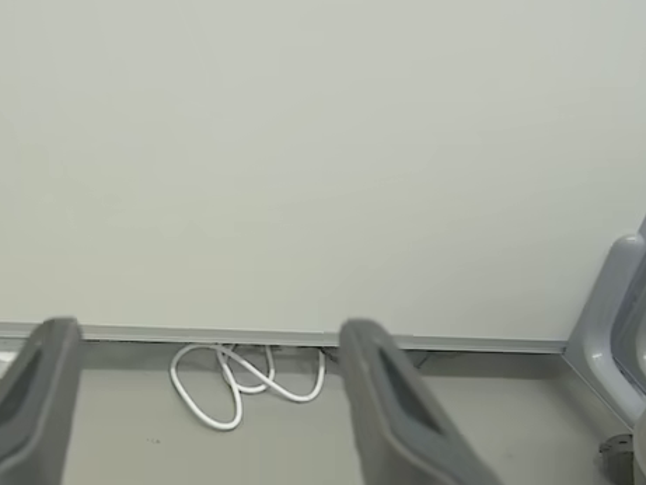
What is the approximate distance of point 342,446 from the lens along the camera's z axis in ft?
2.607

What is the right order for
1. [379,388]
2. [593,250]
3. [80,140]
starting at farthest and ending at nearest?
[593,250], [80,140], [379,388]

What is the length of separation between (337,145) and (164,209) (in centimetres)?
19.4

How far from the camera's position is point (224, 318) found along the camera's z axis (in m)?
0.812

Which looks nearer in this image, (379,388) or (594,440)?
(379,388)

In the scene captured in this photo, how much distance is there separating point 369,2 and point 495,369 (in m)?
0.553

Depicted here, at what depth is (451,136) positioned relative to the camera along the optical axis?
2.493 feet

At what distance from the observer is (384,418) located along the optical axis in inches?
3.21

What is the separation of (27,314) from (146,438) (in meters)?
0.197

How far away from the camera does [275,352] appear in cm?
92.8

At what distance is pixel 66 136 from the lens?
0.664 m

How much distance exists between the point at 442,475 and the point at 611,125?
799mm

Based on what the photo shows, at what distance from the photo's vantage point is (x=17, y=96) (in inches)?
24.98

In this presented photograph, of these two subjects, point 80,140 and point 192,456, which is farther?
point 192,456

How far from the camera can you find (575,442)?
88.2cm

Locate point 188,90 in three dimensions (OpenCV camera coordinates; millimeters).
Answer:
(-132, -149, 672)

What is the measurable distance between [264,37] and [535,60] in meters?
0.281

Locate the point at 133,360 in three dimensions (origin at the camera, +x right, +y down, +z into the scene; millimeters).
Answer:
(-243, 152, 856)

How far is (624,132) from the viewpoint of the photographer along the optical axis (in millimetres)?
806

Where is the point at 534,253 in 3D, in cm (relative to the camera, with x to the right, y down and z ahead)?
(25.1, 1.4, 86.1)

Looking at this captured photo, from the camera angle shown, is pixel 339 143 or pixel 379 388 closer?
pixel 379 388

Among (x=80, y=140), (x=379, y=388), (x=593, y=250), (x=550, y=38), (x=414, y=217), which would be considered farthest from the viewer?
(x=593, y=250)

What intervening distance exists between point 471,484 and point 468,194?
74.8 centimetres
